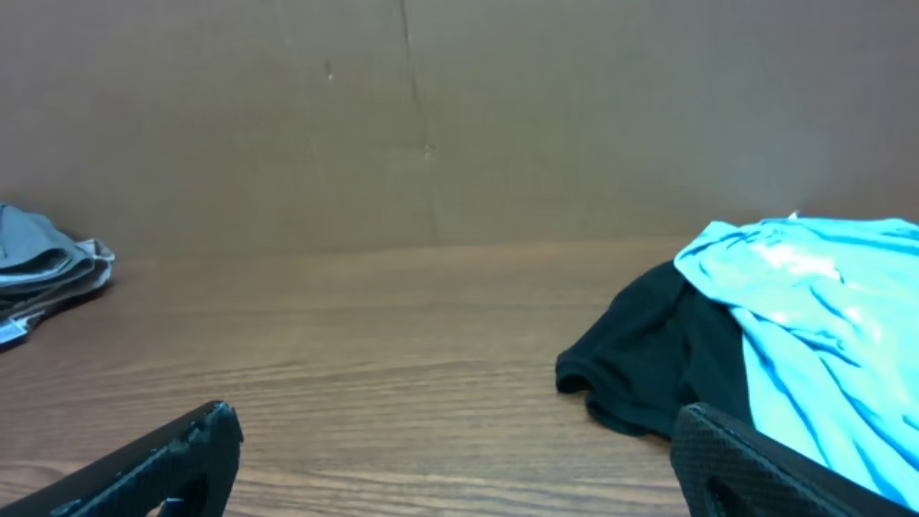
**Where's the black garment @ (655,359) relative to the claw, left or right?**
Right.

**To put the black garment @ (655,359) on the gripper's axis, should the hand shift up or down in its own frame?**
Down.

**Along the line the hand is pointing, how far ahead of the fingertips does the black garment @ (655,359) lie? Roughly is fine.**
220 millimeters.

